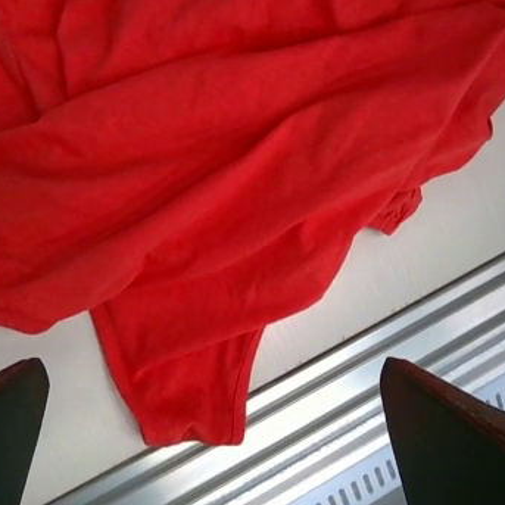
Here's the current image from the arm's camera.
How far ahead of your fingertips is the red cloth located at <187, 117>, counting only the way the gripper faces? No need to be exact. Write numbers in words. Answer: Twenty-one centimetres
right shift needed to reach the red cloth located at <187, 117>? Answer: No
